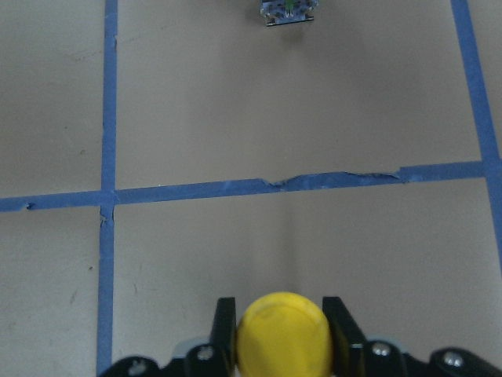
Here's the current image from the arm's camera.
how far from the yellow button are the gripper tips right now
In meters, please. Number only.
0.021
